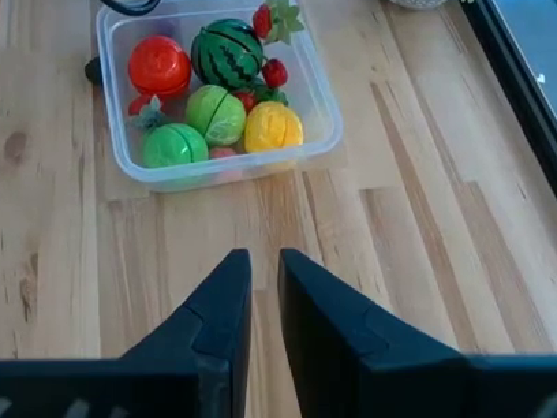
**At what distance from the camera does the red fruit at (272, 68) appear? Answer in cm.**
40.1cm

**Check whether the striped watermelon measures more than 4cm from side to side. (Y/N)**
Y

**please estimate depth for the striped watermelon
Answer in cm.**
37.9cm

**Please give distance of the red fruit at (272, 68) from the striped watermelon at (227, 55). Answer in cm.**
4.7cm

